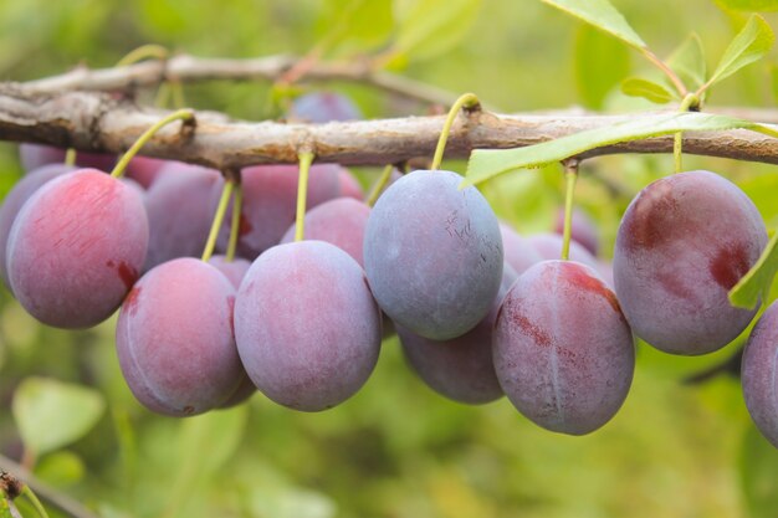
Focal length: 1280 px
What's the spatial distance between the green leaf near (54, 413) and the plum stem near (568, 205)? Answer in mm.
262 mm
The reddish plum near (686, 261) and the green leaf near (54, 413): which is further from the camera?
the green leaf
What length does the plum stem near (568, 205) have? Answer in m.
0.027 m
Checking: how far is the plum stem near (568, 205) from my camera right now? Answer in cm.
33.8 cm
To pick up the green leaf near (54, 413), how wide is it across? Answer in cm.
2.8 cm
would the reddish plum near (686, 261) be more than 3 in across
no
